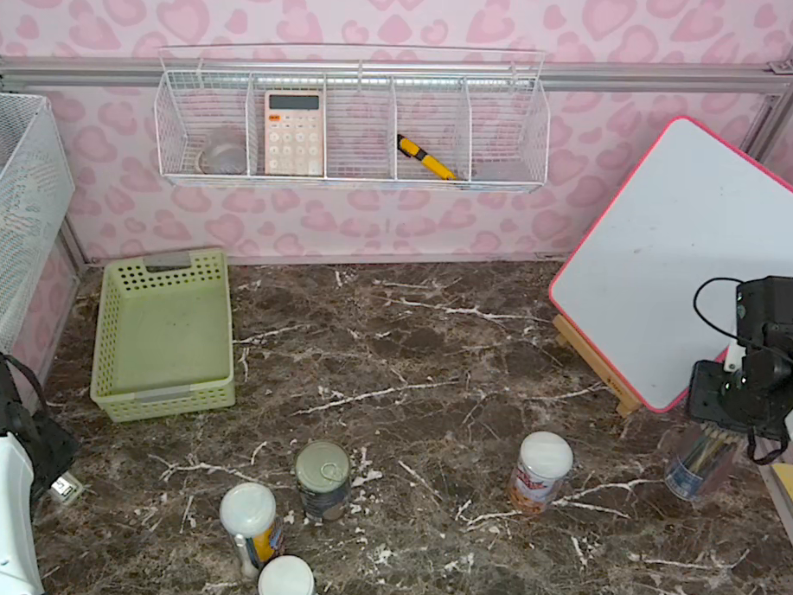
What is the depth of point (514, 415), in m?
1.018
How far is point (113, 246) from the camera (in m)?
1.253
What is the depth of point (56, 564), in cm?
87.5
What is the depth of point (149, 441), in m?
0.999
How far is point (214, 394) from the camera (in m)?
0.990
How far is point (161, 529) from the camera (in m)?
0.907
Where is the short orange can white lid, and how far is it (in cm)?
(286, 582), 78.7 cm
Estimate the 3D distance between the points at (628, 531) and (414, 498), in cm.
29.7
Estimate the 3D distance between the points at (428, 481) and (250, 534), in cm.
29.8
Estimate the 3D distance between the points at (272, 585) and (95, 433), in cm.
39.9
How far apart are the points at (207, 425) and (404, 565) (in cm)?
36.8
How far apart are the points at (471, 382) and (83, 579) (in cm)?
63.5
